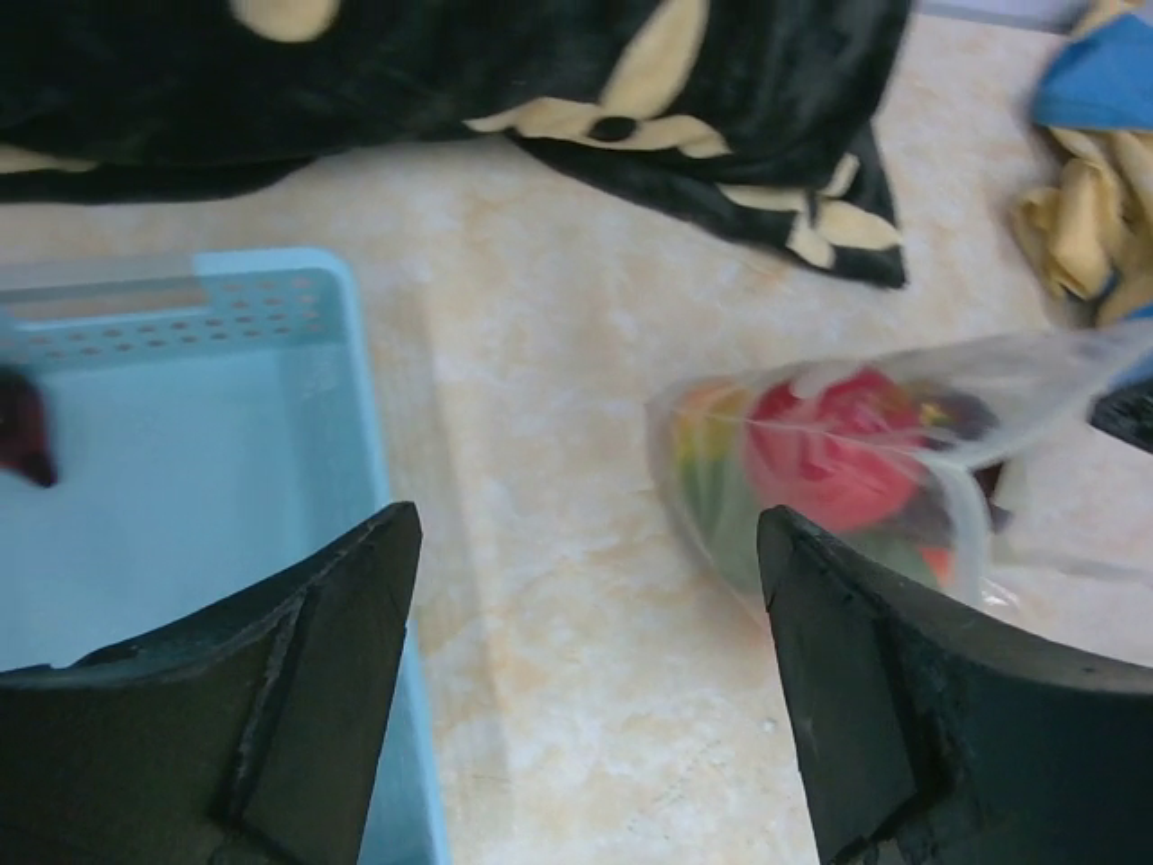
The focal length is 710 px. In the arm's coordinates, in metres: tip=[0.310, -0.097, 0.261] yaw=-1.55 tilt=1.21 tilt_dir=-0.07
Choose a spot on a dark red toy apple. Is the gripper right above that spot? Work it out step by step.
Dark red toy apple: at (831, 437)
Going straight down, the gripper lands at: (486, 613)
Error right in the image ≈ 0.111 m
Error up in the image ≈ 0.055 m
Image right, in the arm's axes = (cos(yaw), sin(yaw)) = (cos(-1.55), sin(-1.55)) = (0.021, -1.000)
Image up, in the arm's axes = (-sin(yaw), cos(yaw)) = (1.000, 0.021)
Move = error right * image right + error up * image up = 0.111 * (0.021, -1.000) + 0.055 * (1.000, 0.021) = (0.057, -0.110) m
New position = tip + move = (0.310, -0.097) + (0.057, -0.110) = (0.367, -0.207) m
Distance to move = sqrt(0.057^2 + (-0.110)^2) = 0.124 m
Lined up (within 0.02 m)? 0.124 >= 0.02, so no
